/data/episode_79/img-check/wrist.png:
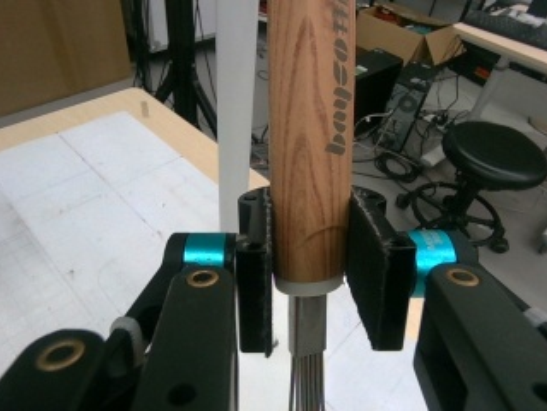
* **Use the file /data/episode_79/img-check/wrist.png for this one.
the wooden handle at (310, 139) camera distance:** 9 cm
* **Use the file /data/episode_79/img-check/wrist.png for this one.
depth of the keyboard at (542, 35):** 135 cm
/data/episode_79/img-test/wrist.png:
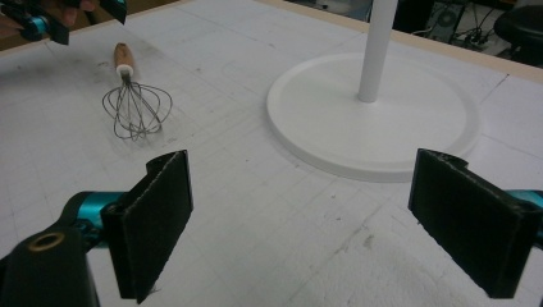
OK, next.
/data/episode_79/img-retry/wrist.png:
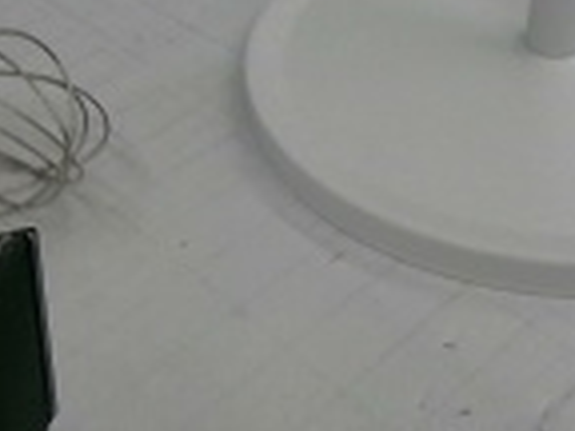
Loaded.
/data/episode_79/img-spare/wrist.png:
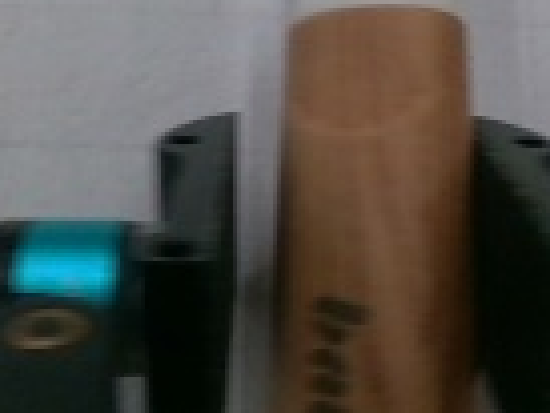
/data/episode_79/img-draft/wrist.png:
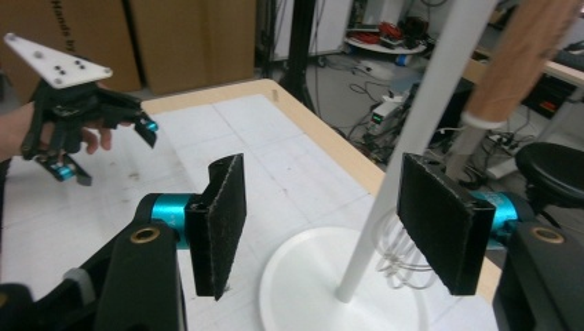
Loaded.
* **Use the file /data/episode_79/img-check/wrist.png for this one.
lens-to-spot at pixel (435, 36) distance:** 237 cm
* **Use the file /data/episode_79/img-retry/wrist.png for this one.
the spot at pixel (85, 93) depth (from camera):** 31 cm
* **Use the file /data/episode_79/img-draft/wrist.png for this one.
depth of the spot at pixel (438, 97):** 18 cm
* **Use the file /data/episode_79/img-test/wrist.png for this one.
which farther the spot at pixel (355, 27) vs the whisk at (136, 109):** the spot at pixel (355, 27)
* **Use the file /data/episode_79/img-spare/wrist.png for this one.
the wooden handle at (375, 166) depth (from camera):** 8 cm
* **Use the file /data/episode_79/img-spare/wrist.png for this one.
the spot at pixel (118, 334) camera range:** 7 cm
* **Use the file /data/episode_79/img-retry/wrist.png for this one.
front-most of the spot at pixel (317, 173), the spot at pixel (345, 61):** the spot at pixel (317, 173)
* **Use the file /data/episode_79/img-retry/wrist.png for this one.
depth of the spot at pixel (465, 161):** 25 cm
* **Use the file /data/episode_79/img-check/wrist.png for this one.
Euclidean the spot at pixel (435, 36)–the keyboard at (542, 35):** 112 cm
